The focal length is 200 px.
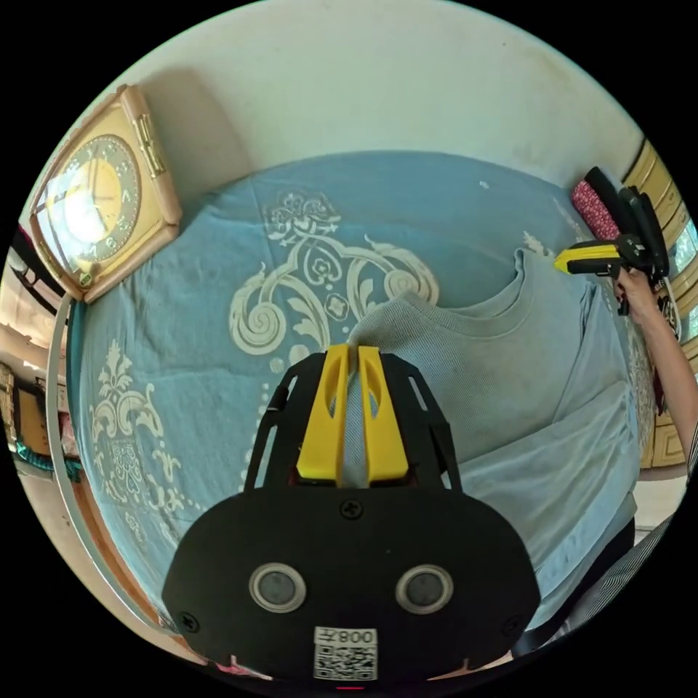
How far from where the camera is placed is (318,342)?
23.2 centimetres

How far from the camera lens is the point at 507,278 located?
0.818ft

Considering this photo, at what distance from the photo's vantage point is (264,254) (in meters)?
0.260

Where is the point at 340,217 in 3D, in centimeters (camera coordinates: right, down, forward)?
(-1.8, -21.6, 27.5)

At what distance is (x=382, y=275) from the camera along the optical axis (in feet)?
0.823

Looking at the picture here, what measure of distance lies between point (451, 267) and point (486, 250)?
0.090 metres

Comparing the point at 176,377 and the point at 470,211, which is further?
the point at 470,211

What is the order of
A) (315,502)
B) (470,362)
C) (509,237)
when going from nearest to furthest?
(315,502), (470,362), (509,237)

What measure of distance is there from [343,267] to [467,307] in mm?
171

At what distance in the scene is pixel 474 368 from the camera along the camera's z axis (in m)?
0.215

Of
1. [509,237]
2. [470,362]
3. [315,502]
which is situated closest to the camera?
[315,502]

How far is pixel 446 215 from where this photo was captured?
11.00 inches

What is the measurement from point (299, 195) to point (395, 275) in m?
0.235

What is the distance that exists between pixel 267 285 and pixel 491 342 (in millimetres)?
303

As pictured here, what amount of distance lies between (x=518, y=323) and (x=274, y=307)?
33.9 centimetres

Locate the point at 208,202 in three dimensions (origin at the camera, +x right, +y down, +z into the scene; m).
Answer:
(-0.307, -0.327, 0.294)

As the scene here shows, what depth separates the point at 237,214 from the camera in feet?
0.924

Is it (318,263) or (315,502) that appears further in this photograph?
(318,263)

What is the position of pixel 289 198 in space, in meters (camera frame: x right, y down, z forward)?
(-0.111, -0.277, 0.288)

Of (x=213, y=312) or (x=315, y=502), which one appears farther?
(x=213, y=312)

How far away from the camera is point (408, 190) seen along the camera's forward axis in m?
0.295

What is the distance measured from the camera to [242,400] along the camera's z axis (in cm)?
21.6

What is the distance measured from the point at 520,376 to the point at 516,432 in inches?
2.93
